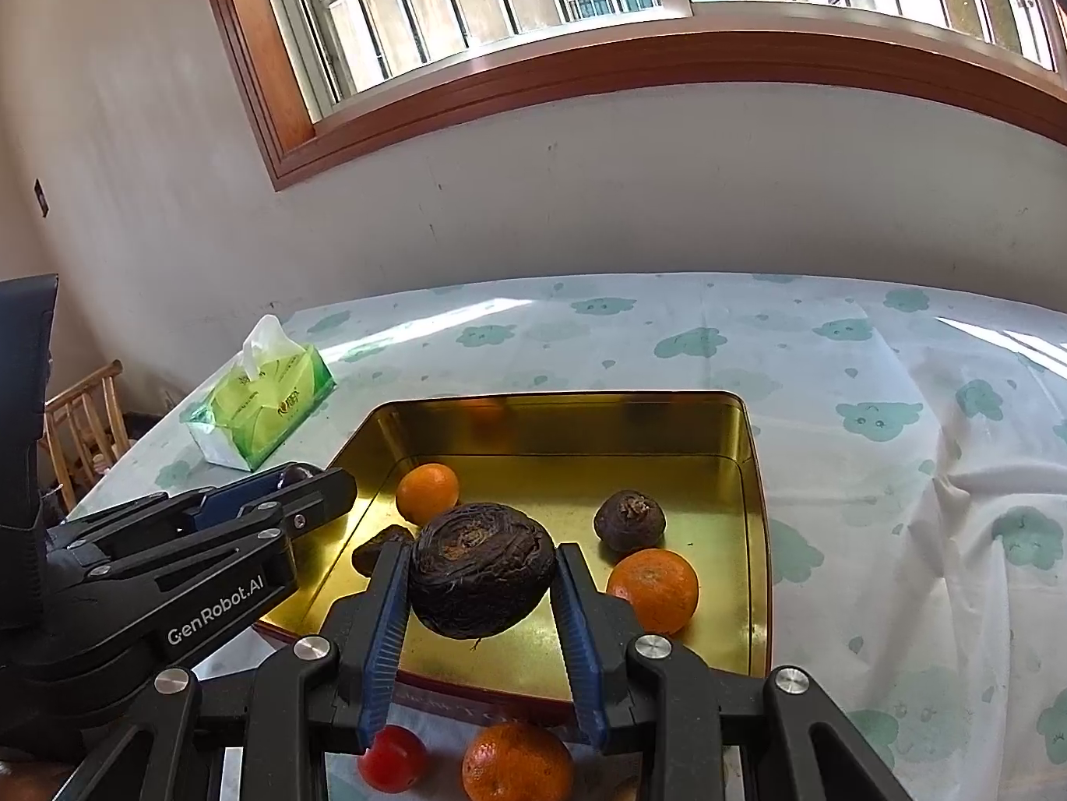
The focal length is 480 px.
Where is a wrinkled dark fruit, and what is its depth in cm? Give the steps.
Position in the image: (480, 569)
Opposite edges: (409, 571), (555, 571)
Span in the image = 555 − 409 = 146 px
Real span ≈ 3.5 cm
Depth = focal length × real span ÷ span in the image = 480 × 3.5 ÷ 146 = 11.5 cm
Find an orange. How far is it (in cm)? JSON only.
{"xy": [518, 770], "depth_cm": 13.5}
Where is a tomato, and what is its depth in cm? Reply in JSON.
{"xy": [391, 757], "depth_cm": 15.6}
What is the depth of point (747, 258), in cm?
52.3
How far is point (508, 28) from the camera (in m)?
0.618
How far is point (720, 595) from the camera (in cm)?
19.8
